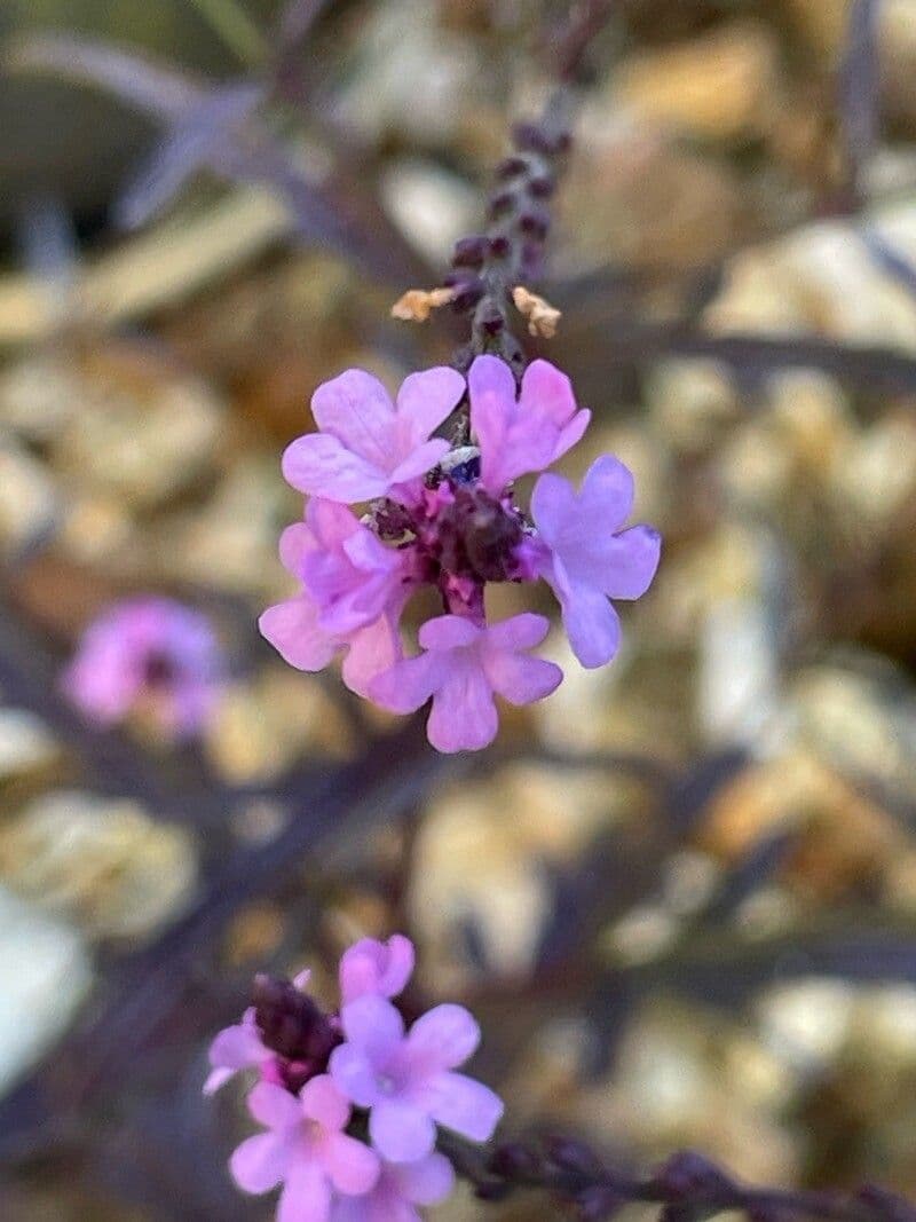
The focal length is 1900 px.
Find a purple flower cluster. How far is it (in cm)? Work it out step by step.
Pixel: (451, 543)
Opposite edges: (323, 668), (579, 411)
Apparent size = sqrt((579 - 323)^2 + (668 - 411)^2) = 363 px
True size: about 1.4 cm
Depth = focal length * true size / apparent size = 1900 * 1.4 / 363 = 7.3 cm
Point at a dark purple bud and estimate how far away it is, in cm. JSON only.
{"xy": [292, 1021], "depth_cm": 8.3}
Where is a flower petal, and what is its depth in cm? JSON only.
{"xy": [331, 471], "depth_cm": 7.3}
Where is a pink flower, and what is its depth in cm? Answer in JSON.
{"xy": [592, 552], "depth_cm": 7.4}
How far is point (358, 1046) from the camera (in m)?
0.08
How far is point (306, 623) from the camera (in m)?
0.08
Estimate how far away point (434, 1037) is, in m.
0.08
